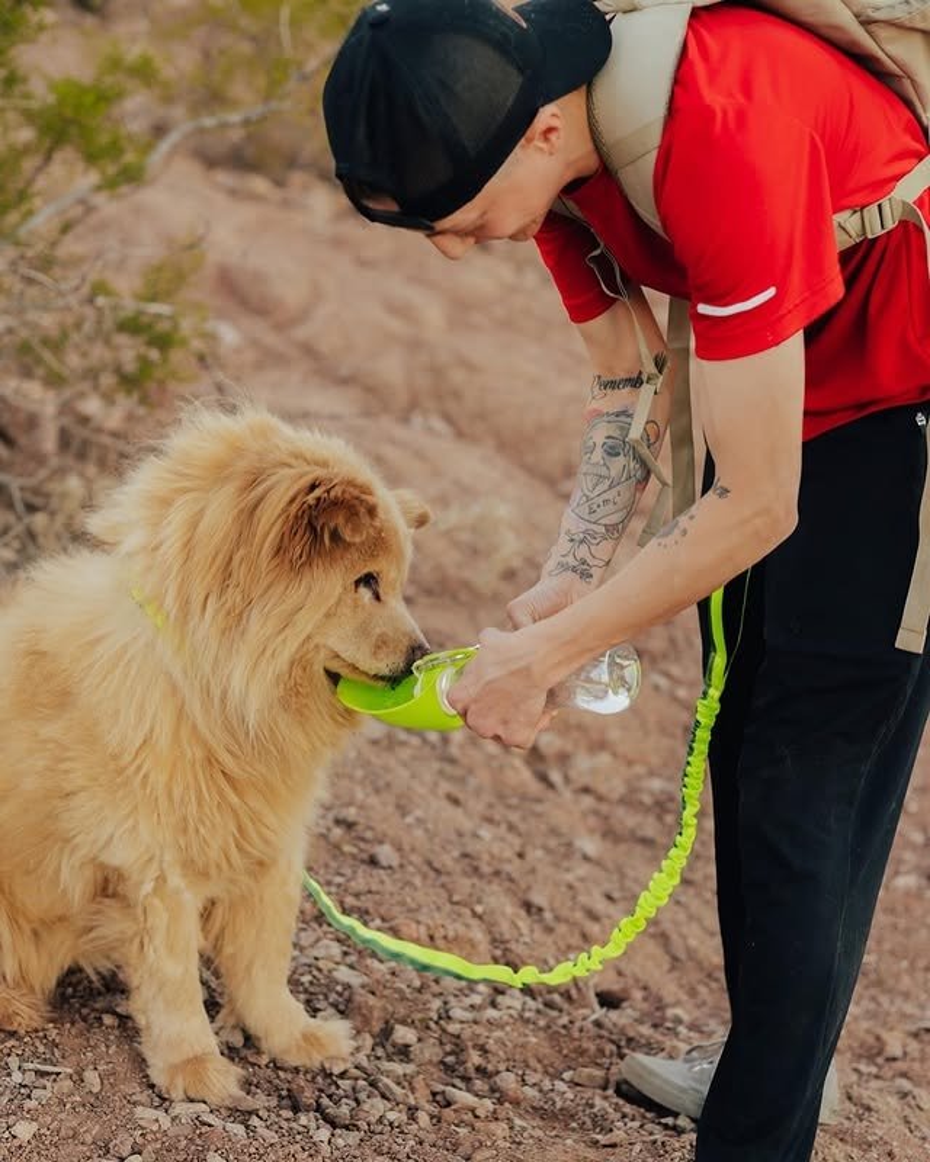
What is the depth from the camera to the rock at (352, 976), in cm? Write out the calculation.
Edge pixels: (332, 969), (365, 985)
True span across the line of sight: about 12.0 cm
Apparent span = sqrt((365 - 332)^2 + (985 - 969)^2) = 37 px
Focal length: about 1400 px
Distance from the camera = focal length * true span / apparent span = 1400 * 12.0 / 37 = 454.1 cm
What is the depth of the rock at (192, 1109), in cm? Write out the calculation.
Edge pixels: (169, 1109), (209, 1110)
True span across the line of sight: about 10.5 cm
Apparent span = sqrt((209 - 169)^2 + (1110 - 1109)^2) = 40 px
Distance from the camera = focal length * true span / apparent span = 1400 * 10.5 / 40 = 367.5 cm
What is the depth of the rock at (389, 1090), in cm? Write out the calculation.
Edge pixels: (373, 1078), (409, 1102)
True span across the line of sight: about 12.1 cm
Apparent span = sqrt((409 - 373)^2 + (1102 - 1078)^2) = 43 px
Distance from the camera = focal length * true span / apparent span = 1400 * 12.1 / 43 = 394.0 cm
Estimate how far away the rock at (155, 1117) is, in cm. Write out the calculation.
Edge pixels: (133, 1116), (172, 1122)
True span across the line of sight: about 10.0 cm
Apparent span = sqrt((172 - 133)^2 + (1122 - 1116)^2) = 39 px
Distance from the camera = focal length * true span / apparent span = 1400 * 10.0 / 39 = 359.0 cm
